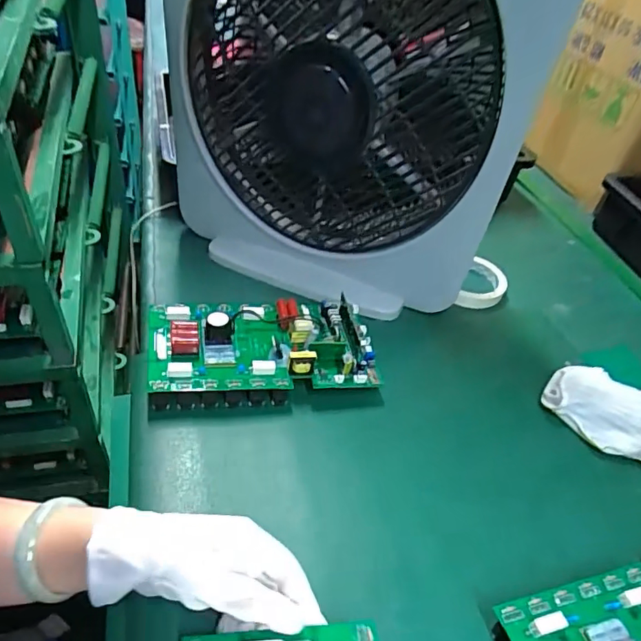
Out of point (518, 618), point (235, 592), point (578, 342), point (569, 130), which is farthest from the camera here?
point (569, 130)

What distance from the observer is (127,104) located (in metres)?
1.377

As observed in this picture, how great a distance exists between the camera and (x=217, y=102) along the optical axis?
1.914ft

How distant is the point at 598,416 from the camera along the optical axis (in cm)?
51.3

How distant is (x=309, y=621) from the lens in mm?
296

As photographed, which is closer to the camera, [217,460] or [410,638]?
[410,638]

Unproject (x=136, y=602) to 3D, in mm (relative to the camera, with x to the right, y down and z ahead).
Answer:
(-125, 191, 307)

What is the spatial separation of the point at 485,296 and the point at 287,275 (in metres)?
0.250

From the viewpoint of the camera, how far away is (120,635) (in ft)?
0.985

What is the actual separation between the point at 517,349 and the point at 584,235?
31.8 centimetres

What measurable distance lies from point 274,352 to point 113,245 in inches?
23.26

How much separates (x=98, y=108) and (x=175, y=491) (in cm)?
65.6

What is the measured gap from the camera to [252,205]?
2.068 ft

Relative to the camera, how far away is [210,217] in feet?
2.182

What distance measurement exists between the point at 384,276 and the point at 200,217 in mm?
252

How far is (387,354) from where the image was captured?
0.573 m

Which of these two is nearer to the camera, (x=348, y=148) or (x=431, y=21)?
(x=431, y=21)

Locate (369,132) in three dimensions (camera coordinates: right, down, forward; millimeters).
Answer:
(43, -173, 521)

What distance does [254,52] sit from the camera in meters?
0.535

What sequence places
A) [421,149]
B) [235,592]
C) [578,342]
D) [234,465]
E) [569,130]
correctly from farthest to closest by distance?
[569,130]
[578,342]
[421,149]
[234,465]
[235,592]

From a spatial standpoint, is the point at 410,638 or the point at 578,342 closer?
the point at 410,638

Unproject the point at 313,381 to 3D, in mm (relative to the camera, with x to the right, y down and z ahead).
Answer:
(-9, 62, 492)

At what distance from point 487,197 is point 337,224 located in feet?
0.523
